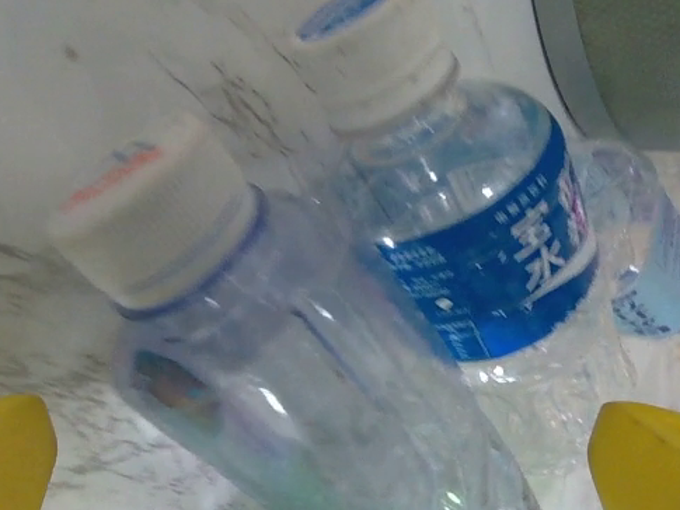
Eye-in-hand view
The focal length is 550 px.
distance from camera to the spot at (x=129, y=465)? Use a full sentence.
In camera coordinates, the spot at (x=129, y=465) has a depth of 122 mm.

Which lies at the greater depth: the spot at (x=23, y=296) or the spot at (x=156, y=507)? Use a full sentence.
From the camera's viewpoint, the farther of the spot at (x=23, y=296) and the spot at (x=156, y=507) is the spot at (x=156, y=507).

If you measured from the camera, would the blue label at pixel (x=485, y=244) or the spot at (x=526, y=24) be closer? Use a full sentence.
When the blue label at pixel (x=485, y=244) and the spot at (x=526, y=24) are compared by distance to the camera, the closer is the blue label at pixel (x=485, y=244).

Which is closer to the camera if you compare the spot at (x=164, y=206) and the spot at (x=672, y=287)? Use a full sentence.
Comparing how far the spot at (x=164, y=206) and the spot at (x=672, y=287) are from the camera, the nearer is the spot at (x=164, y=206).

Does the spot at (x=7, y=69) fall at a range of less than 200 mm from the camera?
Yes.

